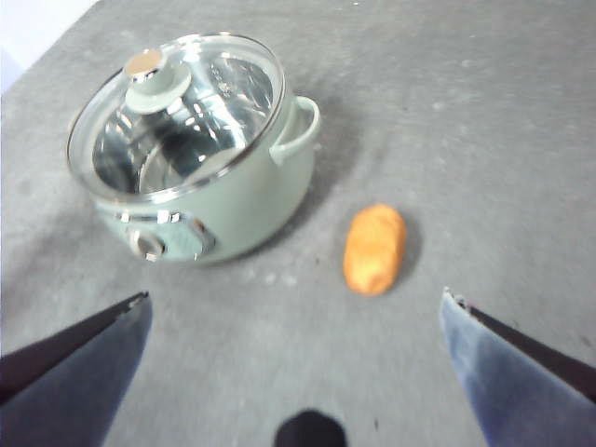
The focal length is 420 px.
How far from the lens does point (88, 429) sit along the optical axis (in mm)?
96

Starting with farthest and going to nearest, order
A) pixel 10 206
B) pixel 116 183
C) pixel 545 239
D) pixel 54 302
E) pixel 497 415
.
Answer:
1. pixel 10 206
2. pixel 54 302
3. pixel 116 183
4. pixel 545 239
5. pixel 497 415

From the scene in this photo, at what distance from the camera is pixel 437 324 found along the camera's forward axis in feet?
1.266

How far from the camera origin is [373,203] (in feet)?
1.562

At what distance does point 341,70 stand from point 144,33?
44.5 cm

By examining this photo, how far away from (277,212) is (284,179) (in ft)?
0.129

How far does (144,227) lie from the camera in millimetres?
399

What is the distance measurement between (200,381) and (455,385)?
0.237m

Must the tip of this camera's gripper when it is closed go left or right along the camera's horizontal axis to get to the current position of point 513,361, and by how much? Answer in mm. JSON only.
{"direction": "right", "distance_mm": 49}

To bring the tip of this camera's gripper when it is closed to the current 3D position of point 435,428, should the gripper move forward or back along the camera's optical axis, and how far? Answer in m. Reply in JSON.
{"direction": "forward", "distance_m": 0.207}

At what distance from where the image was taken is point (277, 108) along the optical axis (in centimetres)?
39.6

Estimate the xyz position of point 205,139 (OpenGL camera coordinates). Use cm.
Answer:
(-13.1, 10.8, -54.9)

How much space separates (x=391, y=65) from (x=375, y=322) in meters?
0.374

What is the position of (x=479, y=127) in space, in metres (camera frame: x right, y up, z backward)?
(0.204, 0.112, -0.495)

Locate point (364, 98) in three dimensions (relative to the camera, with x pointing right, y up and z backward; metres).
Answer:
(0.080, 0.169, -0.572)

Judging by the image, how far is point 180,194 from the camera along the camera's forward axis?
37.2cm

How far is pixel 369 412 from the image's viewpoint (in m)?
0.360

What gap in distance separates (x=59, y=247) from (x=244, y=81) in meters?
0.332

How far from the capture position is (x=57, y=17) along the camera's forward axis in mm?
1023

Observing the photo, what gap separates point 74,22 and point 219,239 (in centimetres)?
81.3

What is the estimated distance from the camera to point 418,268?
42.0 centimetres

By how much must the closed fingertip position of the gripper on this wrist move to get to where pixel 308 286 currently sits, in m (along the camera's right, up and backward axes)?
(0.003, -0.042, -0.306)

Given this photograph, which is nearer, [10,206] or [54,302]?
[54,302]

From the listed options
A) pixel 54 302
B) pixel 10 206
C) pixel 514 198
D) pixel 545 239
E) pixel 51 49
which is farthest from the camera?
pixel 51 49

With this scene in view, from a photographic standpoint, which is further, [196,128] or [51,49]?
[51,49]

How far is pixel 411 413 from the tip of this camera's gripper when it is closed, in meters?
0.270

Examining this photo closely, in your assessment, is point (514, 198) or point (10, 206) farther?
point (10, 206)
